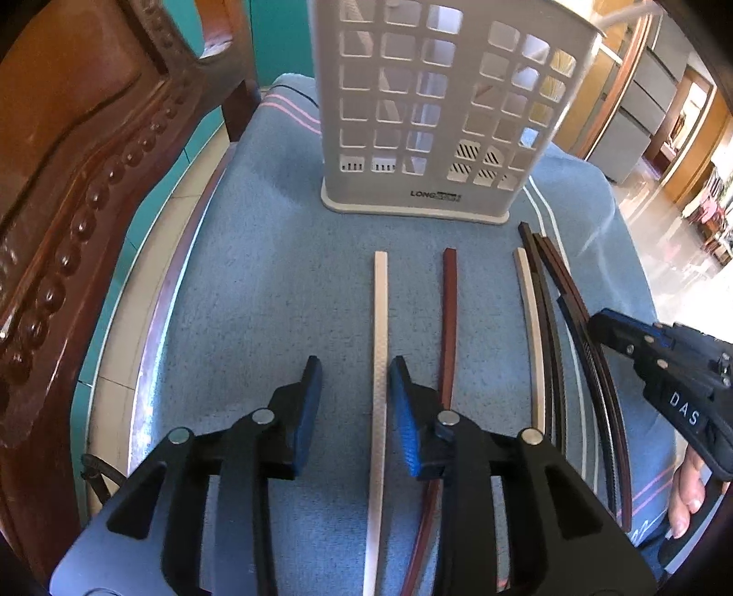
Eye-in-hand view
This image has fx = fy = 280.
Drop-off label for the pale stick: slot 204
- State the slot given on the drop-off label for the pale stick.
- The pale stick should go to slot 204.
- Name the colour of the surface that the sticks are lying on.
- Greyish blue
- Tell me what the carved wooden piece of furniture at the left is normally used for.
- Sitting on
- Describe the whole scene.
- Several thin sticks, some pale and some dark or reddish brown, lie on a blue surface in front of a light grey plastic basket with square holes. Black gripper jaws reach in from the bottom, and another black gripper device with a hand near it is at the right. A carved dark wooden chair back is on the left, and a shiny floor is visible in the background.
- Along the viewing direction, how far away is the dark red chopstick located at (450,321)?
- approx. 5.2 inches
